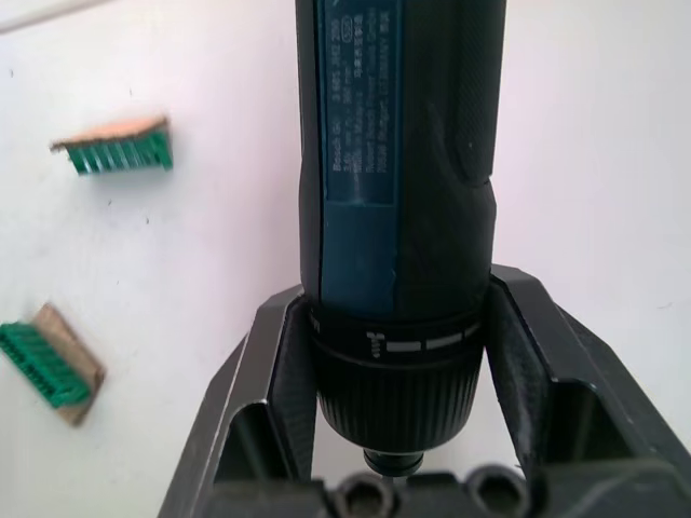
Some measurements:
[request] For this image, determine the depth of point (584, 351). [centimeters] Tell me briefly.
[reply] It's 6.3 centimeters away.
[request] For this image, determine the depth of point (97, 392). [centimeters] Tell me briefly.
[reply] It's 19.4 centimeters away.
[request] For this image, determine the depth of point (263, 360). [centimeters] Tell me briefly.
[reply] It's 6.7 centimeters away.
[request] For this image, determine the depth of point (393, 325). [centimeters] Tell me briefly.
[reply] It's 7.1 centimeters away.
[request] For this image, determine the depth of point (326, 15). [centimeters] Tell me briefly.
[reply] It's 6.1 centimeters away.
